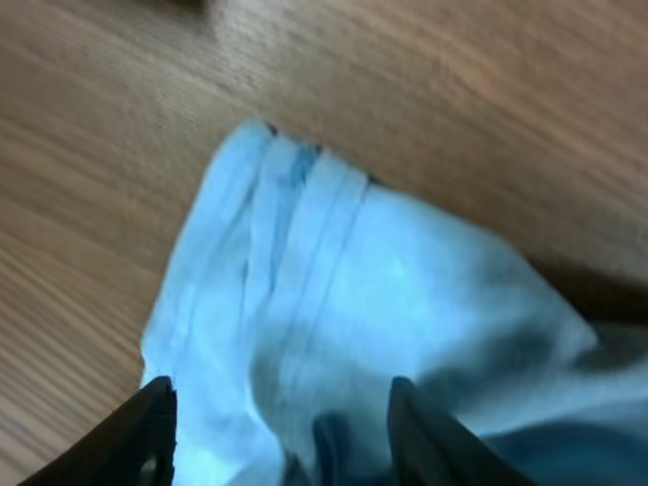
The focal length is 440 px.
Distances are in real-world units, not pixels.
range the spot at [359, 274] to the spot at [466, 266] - 29 millimetres
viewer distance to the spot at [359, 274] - 129 millimetres
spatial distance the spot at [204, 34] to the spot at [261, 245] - 65 millimetres
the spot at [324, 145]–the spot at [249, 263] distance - 43 millimetres
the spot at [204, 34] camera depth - 126 millimetres
